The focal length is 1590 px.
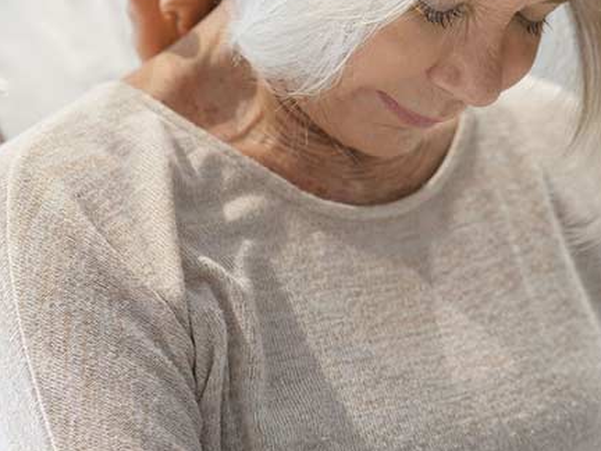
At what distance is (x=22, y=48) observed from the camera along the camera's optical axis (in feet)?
4.89

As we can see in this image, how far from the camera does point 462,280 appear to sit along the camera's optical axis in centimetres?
113

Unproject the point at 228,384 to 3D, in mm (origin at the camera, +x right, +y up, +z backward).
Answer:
(-45, -100, -1009)

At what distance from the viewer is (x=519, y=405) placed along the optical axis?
1.09m

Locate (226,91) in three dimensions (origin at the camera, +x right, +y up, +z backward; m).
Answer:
(-0.05, 0.09, -1.10)

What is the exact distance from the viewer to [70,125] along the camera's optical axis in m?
1.03

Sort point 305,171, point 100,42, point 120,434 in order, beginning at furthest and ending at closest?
point 100,42
point 305,171
point 120,434

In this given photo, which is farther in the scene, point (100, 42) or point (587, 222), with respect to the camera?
point (100, 42)

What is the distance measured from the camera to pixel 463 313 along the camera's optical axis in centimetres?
112

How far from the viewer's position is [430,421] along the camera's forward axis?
1055 mm

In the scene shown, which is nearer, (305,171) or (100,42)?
(305,171)

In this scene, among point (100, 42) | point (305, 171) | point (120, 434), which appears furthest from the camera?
point (100, 42)

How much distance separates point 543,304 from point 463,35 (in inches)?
9.4

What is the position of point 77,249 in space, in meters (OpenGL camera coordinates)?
(-0.13, -0.01, -0.96)

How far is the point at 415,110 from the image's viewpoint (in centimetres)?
106

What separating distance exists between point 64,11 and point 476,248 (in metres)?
0.59

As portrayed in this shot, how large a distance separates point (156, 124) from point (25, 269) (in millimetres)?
153

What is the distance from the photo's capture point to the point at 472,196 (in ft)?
3.84

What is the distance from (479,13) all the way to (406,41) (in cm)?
5

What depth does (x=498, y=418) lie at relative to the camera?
1079mm

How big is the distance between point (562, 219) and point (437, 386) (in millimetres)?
206

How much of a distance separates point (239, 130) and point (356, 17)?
17 cm

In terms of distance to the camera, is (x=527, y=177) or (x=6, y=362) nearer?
(x=6, y=362)
